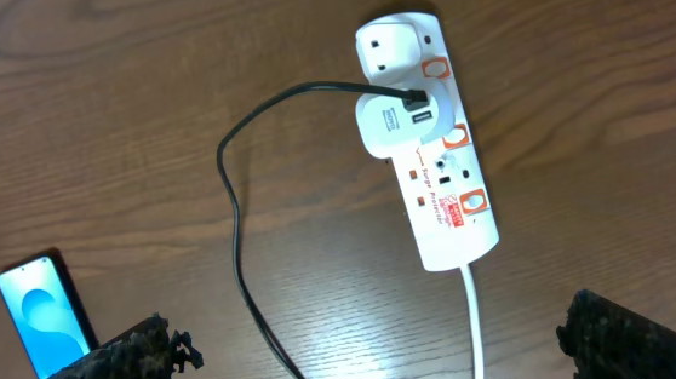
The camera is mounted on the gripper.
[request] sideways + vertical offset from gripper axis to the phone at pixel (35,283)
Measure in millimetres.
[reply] left by 319 millimeters, then down by 171 millimeters
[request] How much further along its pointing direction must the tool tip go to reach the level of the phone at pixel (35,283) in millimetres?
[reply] 243 millimeters
